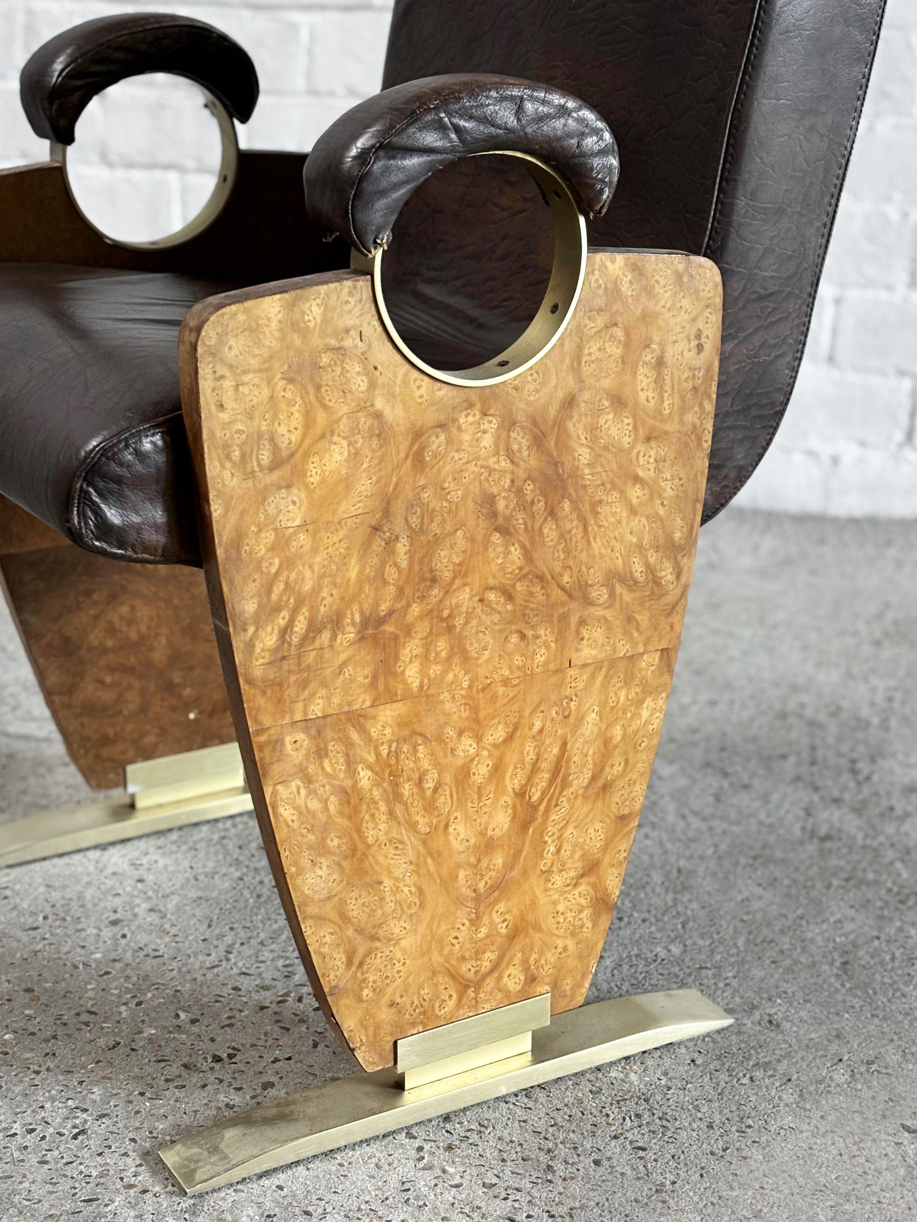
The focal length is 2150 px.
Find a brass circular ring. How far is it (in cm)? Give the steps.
Pixel: (549, 304)
Opposite edges: (432, 375), (581, 214)
Apparent size = sqrt((581 - 432)^2 + (375 - 214)^2) = 219 px
Physical size ≈ 16.3 cm
Distance from the camera = focal length * physical size / apparent size = 2150 * 16.3 / 219 = 160.0 cm
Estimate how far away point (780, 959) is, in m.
2.041
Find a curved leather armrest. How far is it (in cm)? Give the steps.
Pixel: (448, 135)
Opposite edges: (303, 174), (602, 120)
Apparent size = sqrt((602 - 303)^2 + (174 - 120)^2) = 304 px
Physical size ≈ 21.2 cm
Distance from the camera = focal length * physical size / apparent size = 2150 * 21.2 / 304 = 149.9 cm
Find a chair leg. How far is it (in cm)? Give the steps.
Pixel: (450, 662)
Opposite edges: (413, 1117), (597, 252)
Apparent size = sqrt((597 - 413)^2 + (1117 - 252)^2) = 884 px
Physical size ≈ 68.1 cm
Distance from the camera = focal length * physical size / apparent size = 2150 * 68.1 / 884 = 165.6 cm
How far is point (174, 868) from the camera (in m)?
2.167
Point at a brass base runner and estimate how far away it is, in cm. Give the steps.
Pixel: (439, 1096)
Opposite edges: (170, 1170), (718, 1008)
Apparent size = sqrt((718 - 170)^2 + (1170 - 1008)^2) = 571 px
Physical size ≈ 47.2 cm
Distance from the camera = focal length * physical size / apparent size = 2150 * 47.2 / 571 = 177.7 cm
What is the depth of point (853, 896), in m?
2.160
